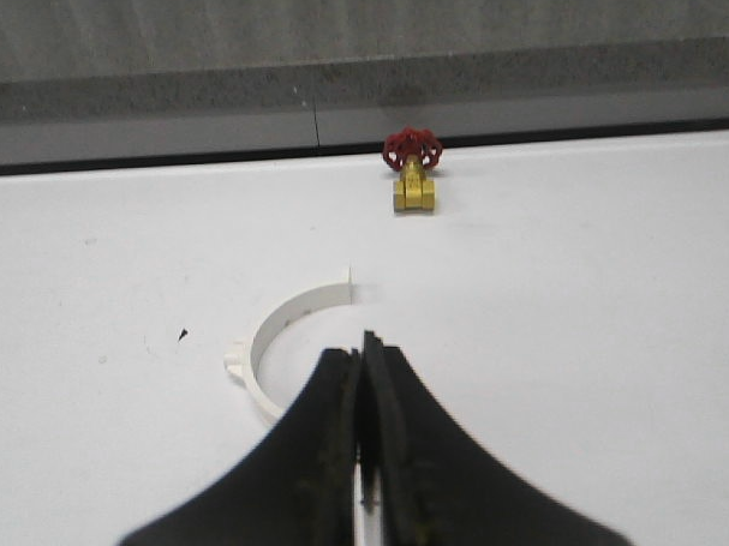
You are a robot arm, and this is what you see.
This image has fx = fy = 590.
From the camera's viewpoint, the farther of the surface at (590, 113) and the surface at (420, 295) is the surface at (590, 113).
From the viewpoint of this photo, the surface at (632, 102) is 53.2 centimeters away.
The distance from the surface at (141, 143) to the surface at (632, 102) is 45.7 centimeters.
